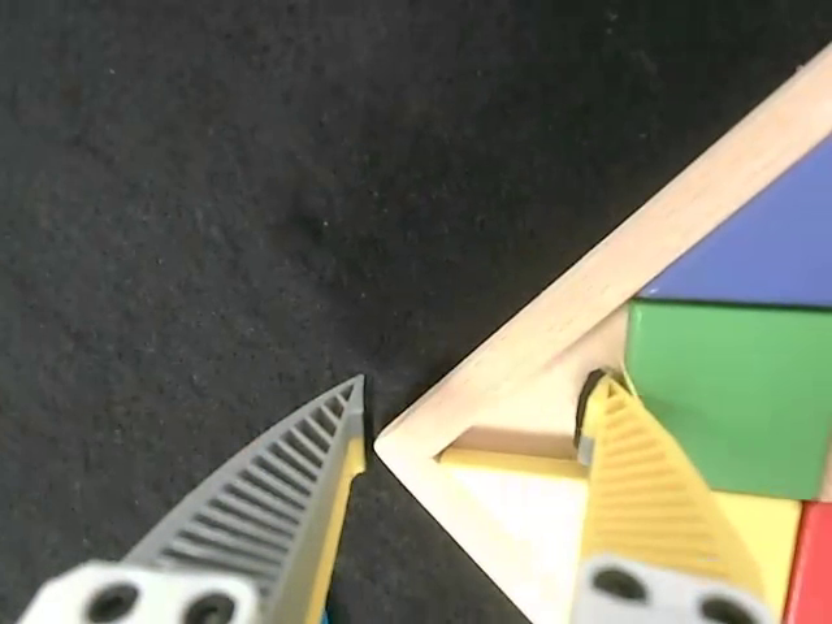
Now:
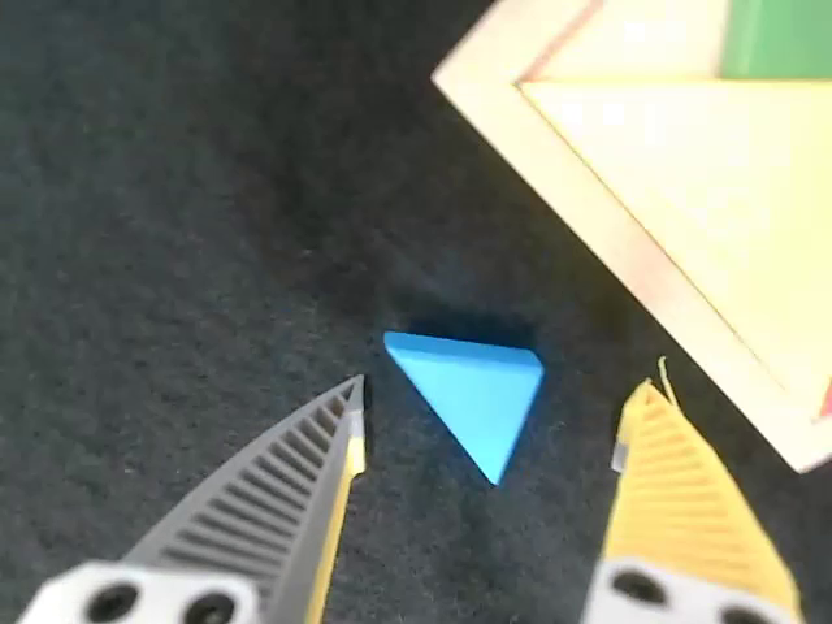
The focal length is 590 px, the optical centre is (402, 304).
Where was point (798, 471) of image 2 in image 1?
out of view
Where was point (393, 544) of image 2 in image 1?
out of view
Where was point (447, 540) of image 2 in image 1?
out of view
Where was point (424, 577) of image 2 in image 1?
out of view
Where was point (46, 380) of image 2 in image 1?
out of view
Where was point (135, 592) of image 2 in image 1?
on the gripper
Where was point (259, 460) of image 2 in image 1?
on the gripper
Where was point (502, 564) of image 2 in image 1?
out of view
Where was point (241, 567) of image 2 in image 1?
on the gripper
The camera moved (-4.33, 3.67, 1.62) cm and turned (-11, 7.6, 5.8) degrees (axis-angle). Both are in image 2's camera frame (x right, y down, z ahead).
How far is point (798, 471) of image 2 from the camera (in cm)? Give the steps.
Match in image 1: out of view, so can't triangulate
Estimated depth ≈ 14.5 cm
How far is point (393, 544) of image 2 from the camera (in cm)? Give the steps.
Match in image 1: out of view, so can't triangulate
Estimated depth ≈ 15.8 cm
